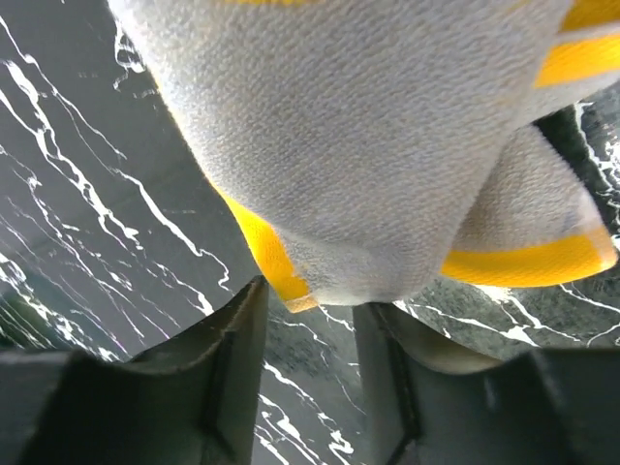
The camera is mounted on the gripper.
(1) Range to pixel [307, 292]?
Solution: Roughly 12.4 centimetres.
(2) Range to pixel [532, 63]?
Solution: Roughly 6.8 centimetres.
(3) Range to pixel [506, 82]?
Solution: Roughly 6.9 centimetres.
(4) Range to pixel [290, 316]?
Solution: Roughly 20.5 centimetres.
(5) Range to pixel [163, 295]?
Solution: Roughly 25.2 centimetres.
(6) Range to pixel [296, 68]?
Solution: Roughly 7.0 centimetres.
